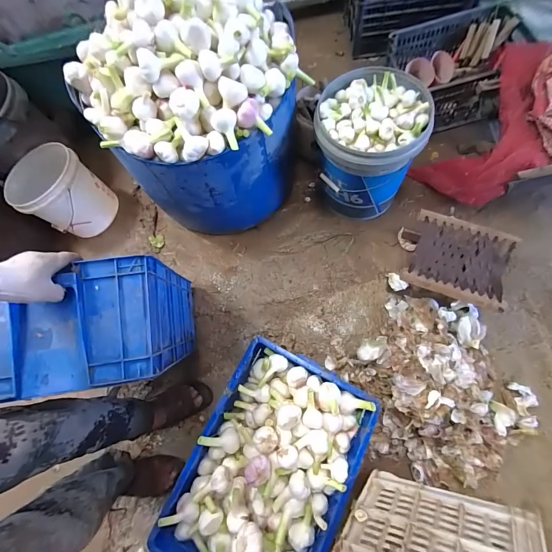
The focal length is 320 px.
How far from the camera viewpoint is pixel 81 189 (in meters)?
1.067

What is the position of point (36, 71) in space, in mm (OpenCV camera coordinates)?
(-836, -716, 1105)

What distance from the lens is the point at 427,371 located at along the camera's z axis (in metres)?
0.785

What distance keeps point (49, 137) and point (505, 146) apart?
147.5 cm

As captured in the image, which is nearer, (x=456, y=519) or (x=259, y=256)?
(x=456, y=519)

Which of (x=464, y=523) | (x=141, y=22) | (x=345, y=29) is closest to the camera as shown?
(x=464, y=523)

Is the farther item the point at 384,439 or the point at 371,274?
the point at 371,274

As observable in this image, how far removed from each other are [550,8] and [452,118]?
436mm

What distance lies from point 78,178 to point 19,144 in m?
0.221

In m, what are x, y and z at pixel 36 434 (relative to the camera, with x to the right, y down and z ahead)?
(-0.393, 0.260, 0.534)

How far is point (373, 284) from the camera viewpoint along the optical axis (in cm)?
106.1

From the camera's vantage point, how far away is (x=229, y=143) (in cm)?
75.0

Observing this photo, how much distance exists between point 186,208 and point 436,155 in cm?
96.8

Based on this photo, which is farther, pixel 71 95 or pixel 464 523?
pixel 71 95

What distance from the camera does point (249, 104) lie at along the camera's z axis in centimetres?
71.3

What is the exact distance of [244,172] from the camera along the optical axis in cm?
83.1

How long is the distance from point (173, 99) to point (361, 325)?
32.35 inches

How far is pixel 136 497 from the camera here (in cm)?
90.7

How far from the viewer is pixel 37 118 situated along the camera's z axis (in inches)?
42.95

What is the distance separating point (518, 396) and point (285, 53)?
1146 mm

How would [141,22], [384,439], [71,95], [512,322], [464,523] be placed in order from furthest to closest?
[512,322]
[384,439]
[71,95]
[141,22]
[464,523]

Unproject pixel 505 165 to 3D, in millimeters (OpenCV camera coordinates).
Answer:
(680, -326, 915)

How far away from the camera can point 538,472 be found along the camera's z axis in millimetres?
864
